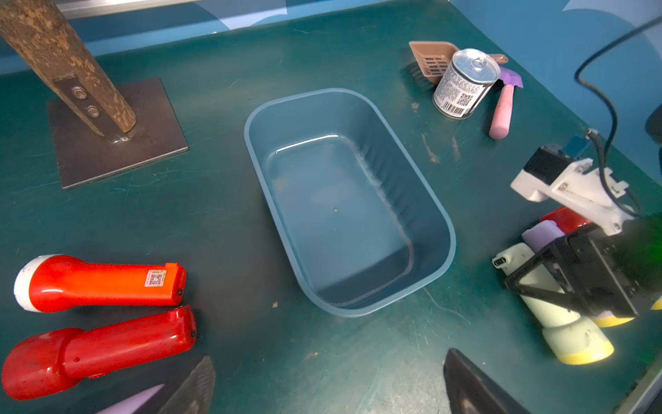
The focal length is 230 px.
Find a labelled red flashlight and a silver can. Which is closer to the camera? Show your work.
Labelled red flashlight: at (58, 282), depth ≈ 19.0 cm
Silver can: at (472, 74), depth ≈ 34.0 cm
Comparison: 19.0 < 34.0
Answer: labelled red flashlight
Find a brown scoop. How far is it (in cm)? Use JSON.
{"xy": [433, 53], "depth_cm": 42.2}
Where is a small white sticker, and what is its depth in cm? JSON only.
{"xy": [155, 281], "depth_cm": 20.9}
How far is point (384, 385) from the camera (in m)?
0.226
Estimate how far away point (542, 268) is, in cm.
24.1
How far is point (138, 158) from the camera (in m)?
0.284
